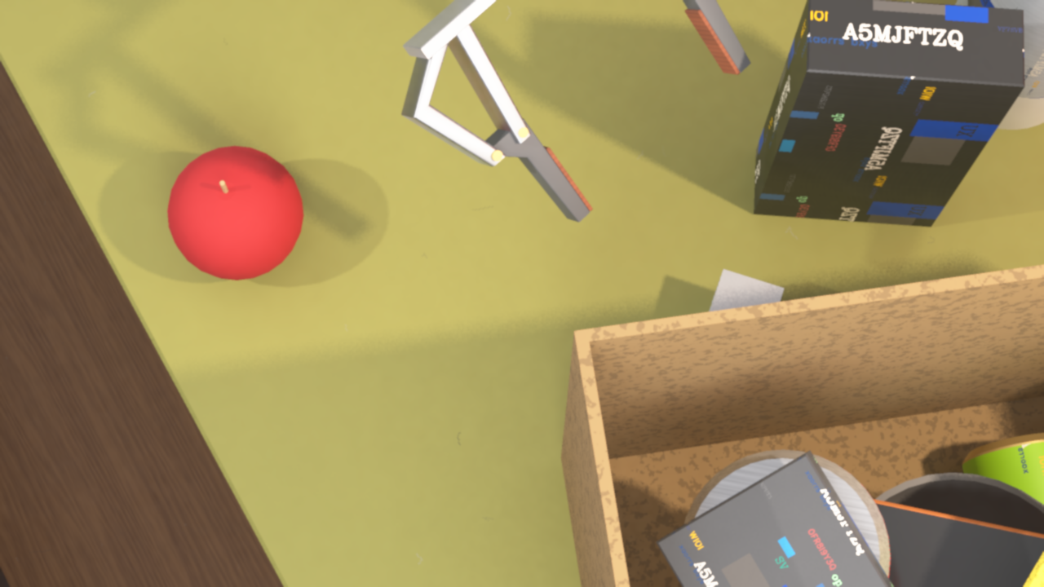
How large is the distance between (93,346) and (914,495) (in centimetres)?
105.0

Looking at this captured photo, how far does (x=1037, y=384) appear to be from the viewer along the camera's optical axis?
2.696ft

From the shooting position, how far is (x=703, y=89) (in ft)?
2.969

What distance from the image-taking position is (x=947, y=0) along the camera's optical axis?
3.022 ft

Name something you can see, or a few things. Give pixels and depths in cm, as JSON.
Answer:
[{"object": "box", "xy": [886, 108], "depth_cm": 74.8}]

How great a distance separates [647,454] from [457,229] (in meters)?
0.152

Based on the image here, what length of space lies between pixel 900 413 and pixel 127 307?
98.5 centimetres

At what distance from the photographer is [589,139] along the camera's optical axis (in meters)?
0.896

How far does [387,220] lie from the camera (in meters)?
0.882

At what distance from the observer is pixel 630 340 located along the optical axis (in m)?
0.640

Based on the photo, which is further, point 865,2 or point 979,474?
point 979,474

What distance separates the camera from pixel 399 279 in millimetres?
872

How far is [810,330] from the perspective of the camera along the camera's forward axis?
66.5 cm

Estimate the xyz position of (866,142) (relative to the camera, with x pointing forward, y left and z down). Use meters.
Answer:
(0.784, -0.158, -0.069)

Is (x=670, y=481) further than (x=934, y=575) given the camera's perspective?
Yes

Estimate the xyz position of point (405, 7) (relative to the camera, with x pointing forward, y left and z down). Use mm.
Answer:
(920, 63, -154)

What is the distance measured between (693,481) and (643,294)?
0.100 meters
